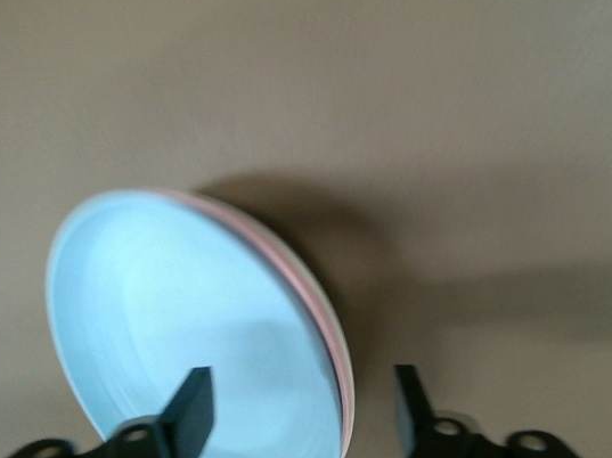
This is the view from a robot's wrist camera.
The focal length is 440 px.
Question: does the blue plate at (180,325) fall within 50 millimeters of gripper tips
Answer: no

